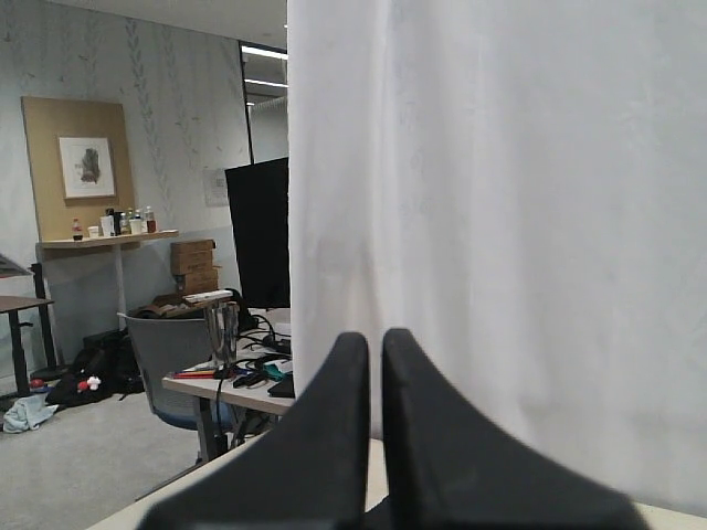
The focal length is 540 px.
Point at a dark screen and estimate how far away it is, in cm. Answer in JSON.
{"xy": [260, 231], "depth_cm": 150.8}
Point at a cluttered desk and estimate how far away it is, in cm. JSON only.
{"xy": [227, 381], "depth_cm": 146.6}
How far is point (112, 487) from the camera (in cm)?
279.6
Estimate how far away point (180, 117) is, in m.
5.925
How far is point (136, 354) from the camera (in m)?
2.329
